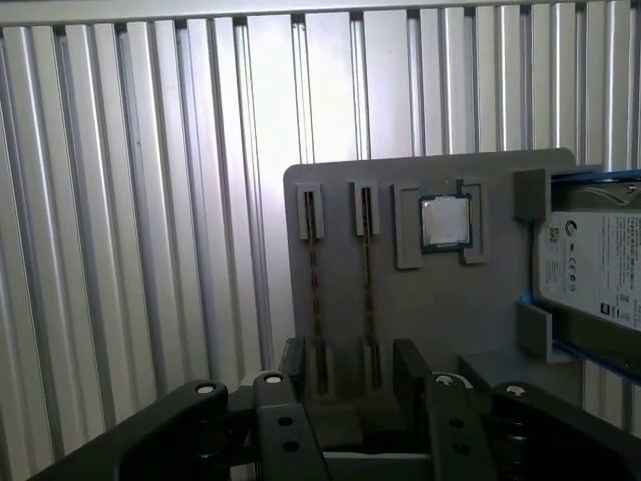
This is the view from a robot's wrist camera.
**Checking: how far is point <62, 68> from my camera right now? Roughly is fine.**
The camera is 26 cm from point <62, 68>.

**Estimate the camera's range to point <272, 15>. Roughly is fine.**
26 cm or so.

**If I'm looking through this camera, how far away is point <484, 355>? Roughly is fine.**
That's 28 cm.

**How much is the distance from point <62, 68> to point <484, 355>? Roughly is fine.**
About 35 cm apart.

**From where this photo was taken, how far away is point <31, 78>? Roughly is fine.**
26 cm or so.

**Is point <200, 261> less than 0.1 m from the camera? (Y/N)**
N

